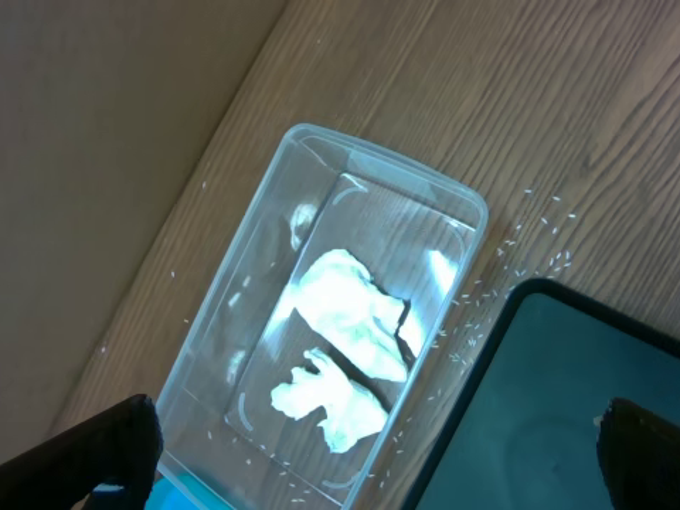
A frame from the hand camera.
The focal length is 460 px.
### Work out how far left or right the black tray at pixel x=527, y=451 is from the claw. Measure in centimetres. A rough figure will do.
Should be 12 cm right.

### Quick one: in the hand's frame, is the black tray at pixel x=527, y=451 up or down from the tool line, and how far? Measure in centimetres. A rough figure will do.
Move the gripper 24 cm down.

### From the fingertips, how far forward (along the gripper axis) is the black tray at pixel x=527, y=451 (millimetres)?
Approximately 207 mm.

